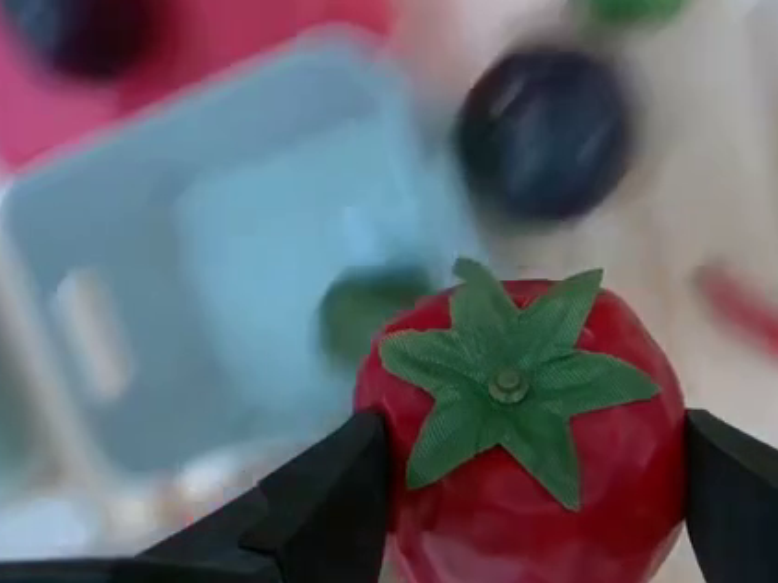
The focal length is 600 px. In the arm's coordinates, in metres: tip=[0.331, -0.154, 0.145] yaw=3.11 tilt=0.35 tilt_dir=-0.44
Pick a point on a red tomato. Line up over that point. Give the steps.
Red tomato: pixel (518, 452)
Where the gripper would land: (534, 442)
Offset right in the picture ≈ 0.002 m
Offset up in the picture ≈ 0.006 m
Picture right, in the arm's axes = (cos(yaw), sin(yaw)) = (cos(3.11), sin(3.11)) = (-1.000, 0.032)
Picture up, in the arm's axes = (-sin(yaw), cos(yaw)) = (-0.032, -1.000)
Move = offset right × picture right + offset up × picture up = 0.002 × (-1.000, 0.032) + 0.006 × (-0.032, -1.000) = (-0.002, -0.006) m
Target = tip + move = (0.331, -0.154) + (-0.002, -0.006) = (0.329, -0.160) m
Length of the move = √((-0.002)² + (-0.006)²) = 0.006 m
Lined up already (within 0.02 m)? 0.006 < 0.02, so yes
